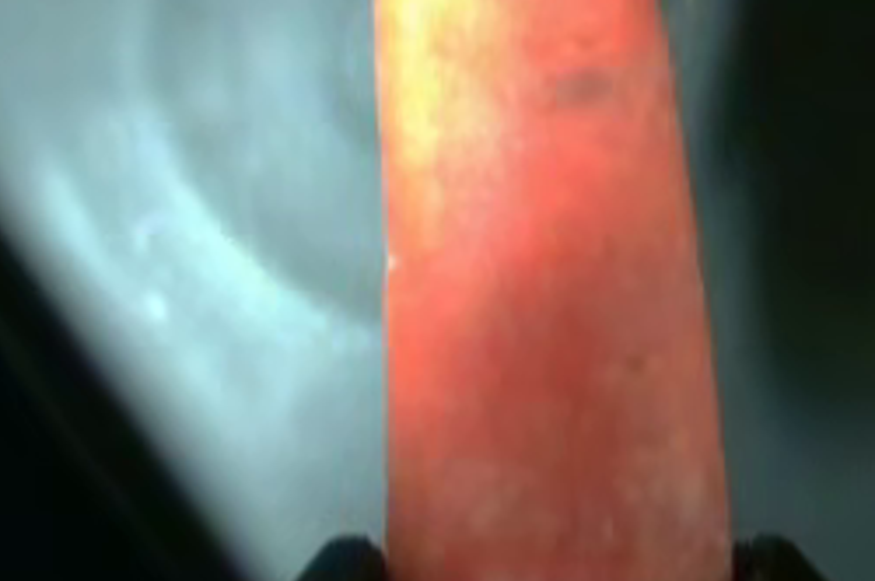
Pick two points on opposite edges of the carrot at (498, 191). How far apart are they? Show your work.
True size ≈ 2.2 cm
Opposite edges: (386, 195), (687, 186)
Size in pixels = sqrt((687 - 386)^2 + (195 - 186)^2) = 301 px
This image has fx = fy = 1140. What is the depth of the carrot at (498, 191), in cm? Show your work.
Distance = focal length * true size / size in pixels = 1140 * 2.2 / 301 = 8.3 cm
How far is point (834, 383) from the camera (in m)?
0.176
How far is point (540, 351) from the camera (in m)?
0.079
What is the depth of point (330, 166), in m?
0.170
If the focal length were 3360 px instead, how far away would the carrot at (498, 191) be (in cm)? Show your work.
Distance = focal length * true size / size in pixels = 3360 * 2.2 / 301 = 24.6 cm
